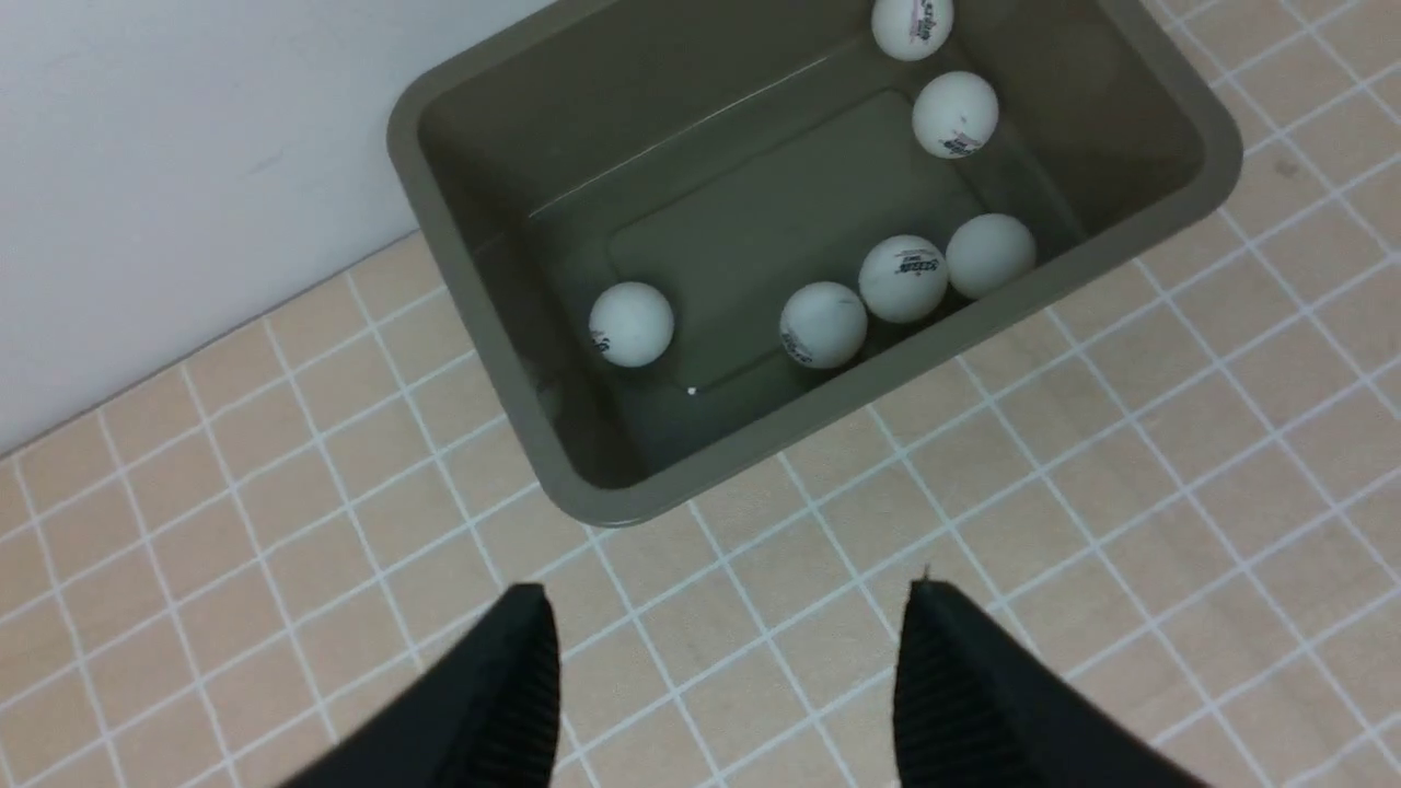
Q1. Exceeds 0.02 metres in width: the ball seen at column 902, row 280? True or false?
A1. true

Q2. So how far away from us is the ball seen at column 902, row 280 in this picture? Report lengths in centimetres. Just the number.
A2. 44.2

